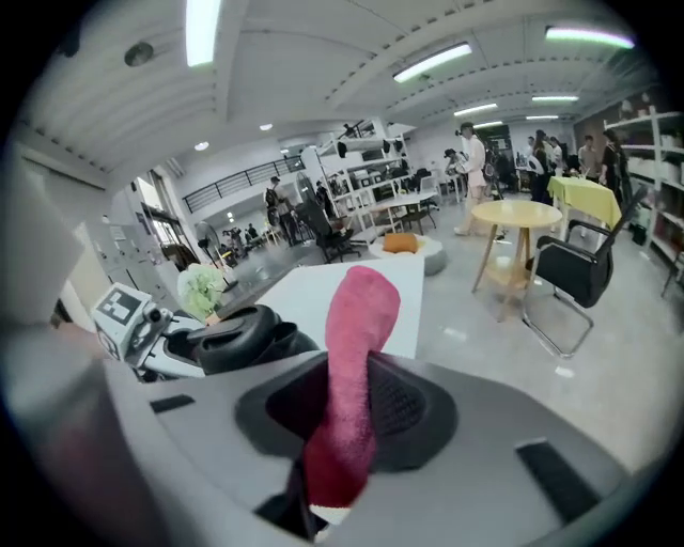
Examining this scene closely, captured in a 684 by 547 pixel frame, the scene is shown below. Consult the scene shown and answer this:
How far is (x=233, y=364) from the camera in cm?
10.9

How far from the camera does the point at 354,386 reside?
0.289 feet

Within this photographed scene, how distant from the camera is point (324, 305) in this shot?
521 millimetres

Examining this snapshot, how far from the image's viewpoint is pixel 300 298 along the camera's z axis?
60.9 centimetres

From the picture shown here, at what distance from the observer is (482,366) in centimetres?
73.2

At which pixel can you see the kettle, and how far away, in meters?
[241,340], 0.123 meters

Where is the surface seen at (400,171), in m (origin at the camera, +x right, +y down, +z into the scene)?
(1.148, -2.220, 3.154)

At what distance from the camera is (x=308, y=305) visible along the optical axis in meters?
0.550

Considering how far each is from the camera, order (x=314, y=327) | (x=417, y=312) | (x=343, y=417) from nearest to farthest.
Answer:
(x=343, y=417), (x=417, y=312), (x=314, y=327)

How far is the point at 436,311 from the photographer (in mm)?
1244

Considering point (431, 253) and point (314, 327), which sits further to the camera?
point (431, 253)

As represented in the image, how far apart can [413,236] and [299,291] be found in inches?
66.09

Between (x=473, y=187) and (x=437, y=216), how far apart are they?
1653 millimetres

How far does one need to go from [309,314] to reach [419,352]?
2.971 ft

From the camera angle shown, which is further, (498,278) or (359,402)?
(498,278)

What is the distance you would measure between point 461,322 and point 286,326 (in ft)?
4.407

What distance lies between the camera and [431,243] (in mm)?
1780

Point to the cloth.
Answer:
(352, 363)

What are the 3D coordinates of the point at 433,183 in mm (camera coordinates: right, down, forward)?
(2094, -2182, 3426)
